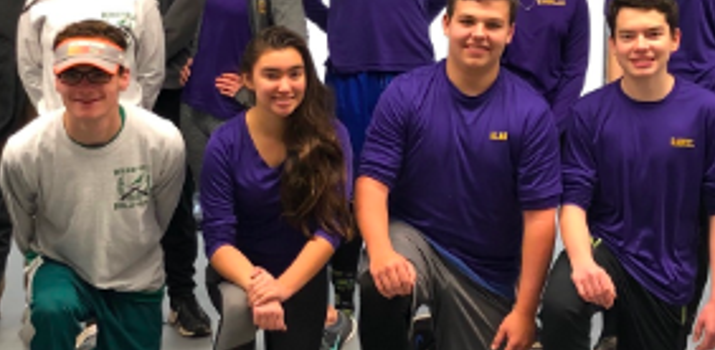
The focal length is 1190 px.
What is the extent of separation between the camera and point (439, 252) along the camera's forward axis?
2862mm

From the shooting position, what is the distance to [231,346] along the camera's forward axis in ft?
8.84

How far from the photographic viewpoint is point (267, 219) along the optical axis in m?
2.83

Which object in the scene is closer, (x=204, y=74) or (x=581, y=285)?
(x=581, y=285)

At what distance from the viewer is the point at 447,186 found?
2842 mm

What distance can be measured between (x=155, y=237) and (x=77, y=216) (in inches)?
8.3

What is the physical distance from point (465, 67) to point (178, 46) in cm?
112

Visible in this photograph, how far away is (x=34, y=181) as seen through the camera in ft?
8.94

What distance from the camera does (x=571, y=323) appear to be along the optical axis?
8.83 feet

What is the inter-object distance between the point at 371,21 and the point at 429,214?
843mm

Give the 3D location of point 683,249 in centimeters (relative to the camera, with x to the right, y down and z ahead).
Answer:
(76, 18, 282)

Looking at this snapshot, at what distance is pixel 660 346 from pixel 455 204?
58 centimetres

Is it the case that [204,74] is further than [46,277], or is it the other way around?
[204,74]

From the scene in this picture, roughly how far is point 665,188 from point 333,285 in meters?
1.38

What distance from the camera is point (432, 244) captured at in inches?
113

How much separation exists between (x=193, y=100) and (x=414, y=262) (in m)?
1.04

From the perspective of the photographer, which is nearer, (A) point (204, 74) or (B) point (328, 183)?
(B) point (328, 183)

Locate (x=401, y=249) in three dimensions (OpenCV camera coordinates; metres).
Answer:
(0.10, 0.18, 2.82)

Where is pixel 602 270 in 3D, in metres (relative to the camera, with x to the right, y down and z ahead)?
(0.55, 0.21, 2.70)

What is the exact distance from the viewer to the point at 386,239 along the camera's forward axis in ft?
9.02

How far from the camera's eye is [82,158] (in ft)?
8.90
